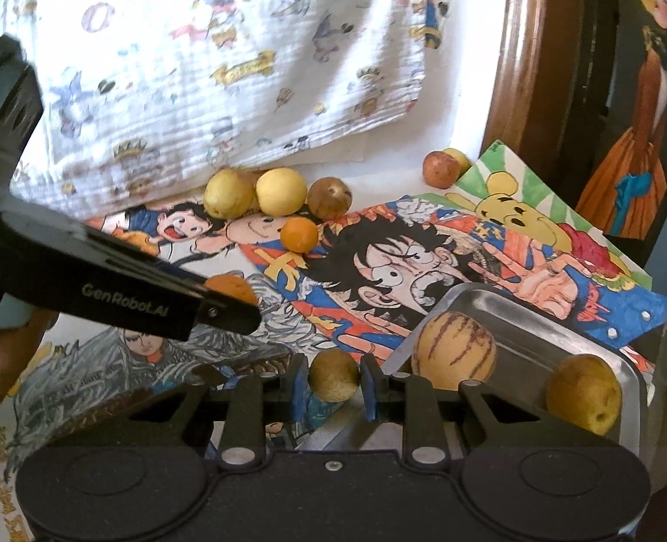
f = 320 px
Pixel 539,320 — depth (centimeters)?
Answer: 23.8
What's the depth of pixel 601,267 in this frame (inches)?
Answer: 14.1
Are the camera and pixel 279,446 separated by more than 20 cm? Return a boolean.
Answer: false
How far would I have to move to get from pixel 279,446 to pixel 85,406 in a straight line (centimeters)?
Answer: 12.1
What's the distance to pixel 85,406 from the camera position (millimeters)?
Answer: 139
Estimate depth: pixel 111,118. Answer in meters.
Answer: 0.235
